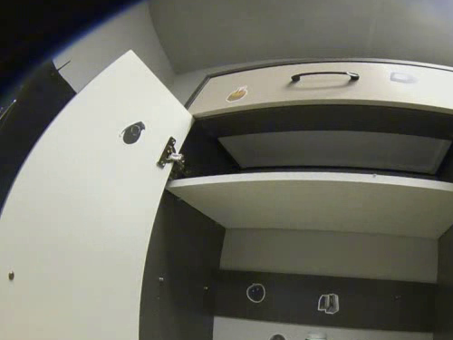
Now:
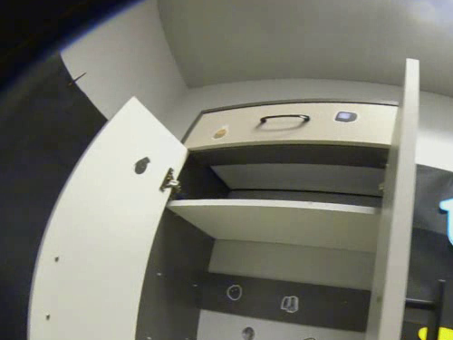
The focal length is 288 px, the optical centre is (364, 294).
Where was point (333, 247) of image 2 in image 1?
[377, 234]
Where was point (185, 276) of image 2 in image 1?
[192, 276]
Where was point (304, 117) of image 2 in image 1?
[351, 75]
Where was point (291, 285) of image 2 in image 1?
[328, 280]
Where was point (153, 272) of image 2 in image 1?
[153, 275]
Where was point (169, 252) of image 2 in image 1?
[171, 245]
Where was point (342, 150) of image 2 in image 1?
[400, 114]
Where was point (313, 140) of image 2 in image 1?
[365, 100]
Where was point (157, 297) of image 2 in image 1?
[161, 308]
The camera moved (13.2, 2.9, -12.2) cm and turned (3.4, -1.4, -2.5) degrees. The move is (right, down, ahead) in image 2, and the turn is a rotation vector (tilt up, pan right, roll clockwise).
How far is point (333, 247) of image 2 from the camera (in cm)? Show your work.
In image 1: (377, 234)
Lens distortion: too large to triangulate
Estimated depth: about 75.4 cm
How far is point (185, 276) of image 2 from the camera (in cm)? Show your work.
In image 1: (192, 276)
Lens distortion: too large to triangulate
Estimated depth: about 64.1 cm
